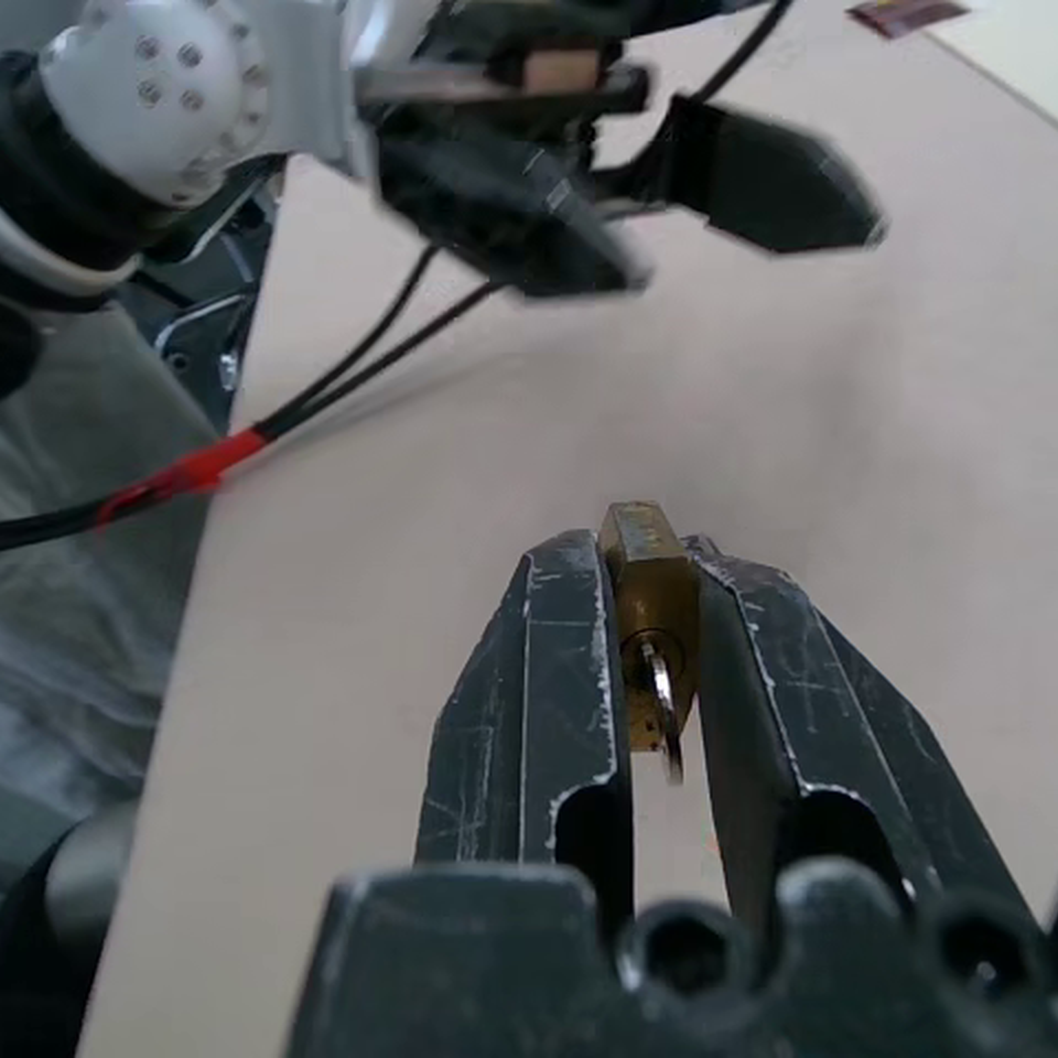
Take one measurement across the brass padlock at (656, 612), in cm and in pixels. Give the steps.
Real size ≈ 3.3 cm
Opposite edges: (639, 501), (682, 776)
Size in pixels = √((682 − 639)² + (776 − 501)²) = 278 px
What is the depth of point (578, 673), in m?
0.068
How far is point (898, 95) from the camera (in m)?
0.448
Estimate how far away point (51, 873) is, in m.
0.367
